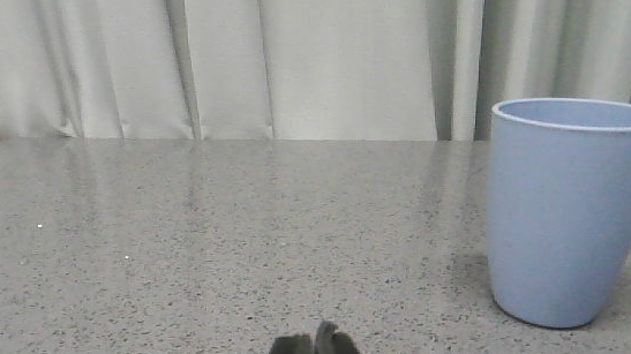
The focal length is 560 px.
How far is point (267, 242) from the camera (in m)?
0.40
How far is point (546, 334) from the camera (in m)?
0.29
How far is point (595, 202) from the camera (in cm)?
25.0
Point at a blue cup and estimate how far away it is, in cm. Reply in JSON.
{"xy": [572, 162], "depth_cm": 24.4}
